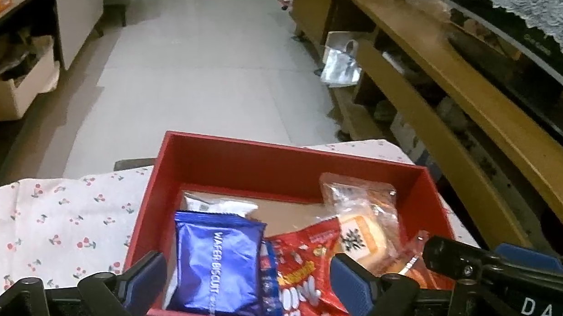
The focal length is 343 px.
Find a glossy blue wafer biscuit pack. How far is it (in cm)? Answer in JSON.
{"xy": [217, 269], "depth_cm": 26.1}
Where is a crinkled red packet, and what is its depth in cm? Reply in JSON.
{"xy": [301, 274], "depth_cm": 26.6}
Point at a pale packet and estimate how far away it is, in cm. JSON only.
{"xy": [215, 204], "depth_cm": 33.0}
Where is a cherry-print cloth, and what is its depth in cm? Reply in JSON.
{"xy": [37, 229], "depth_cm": 29.2}
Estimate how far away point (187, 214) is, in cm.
28.5
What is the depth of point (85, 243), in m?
0.299
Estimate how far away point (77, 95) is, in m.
0.966
